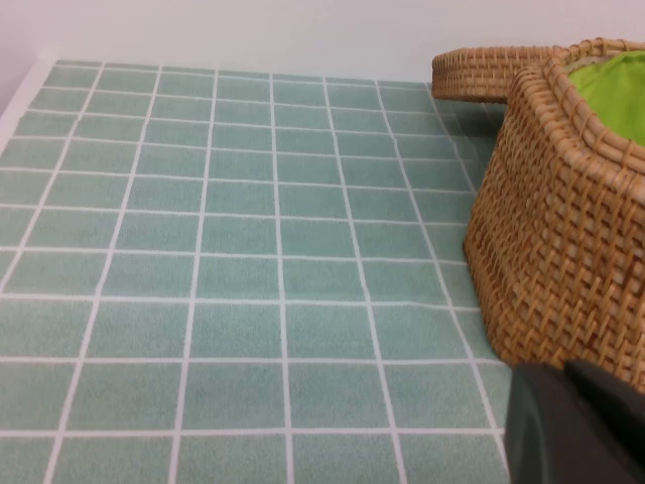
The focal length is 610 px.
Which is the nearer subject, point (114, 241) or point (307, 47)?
point (114, 241)

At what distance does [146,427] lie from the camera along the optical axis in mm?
299

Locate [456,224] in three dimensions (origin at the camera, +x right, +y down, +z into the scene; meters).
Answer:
(0.107, -0.024, 0.478)

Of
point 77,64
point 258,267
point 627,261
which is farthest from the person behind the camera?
point 77,64

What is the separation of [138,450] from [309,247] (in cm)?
18.7

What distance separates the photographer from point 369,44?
0.642 metres

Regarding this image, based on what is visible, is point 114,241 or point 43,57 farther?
point 43,57

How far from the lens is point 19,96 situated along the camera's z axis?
0.538 metres

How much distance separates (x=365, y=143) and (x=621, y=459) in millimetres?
497

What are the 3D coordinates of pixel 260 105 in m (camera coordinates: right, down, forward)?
(-0.056, -0.144, 0.585)

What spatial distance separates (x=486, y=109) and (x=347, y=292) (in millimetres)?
361

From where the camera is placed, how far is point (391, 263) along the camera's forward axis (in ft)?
1.403

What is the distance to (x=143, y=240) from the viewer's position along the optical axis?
16.08 inches

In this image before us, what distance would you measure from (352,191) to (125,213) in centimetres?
17.5

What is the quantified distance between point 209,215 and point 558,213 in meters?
0.238

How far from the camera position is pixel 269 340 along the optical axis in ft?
1.162

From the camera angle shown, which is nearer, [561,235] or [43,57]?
[561,235]

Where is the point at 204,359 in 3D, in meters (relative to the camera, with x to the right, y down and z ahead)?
(-0.063, 0.057, 0.336)

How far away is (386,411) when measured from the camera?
0.327 metres

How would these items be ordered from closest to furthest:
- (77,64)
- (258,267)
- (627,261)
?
(627,261) < (258,267) < (77,64)

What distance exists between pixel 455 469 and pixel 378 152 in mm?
314

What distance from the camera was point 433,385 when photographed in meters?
0.347

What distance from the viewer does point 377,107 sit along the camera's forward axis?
0.621 meters
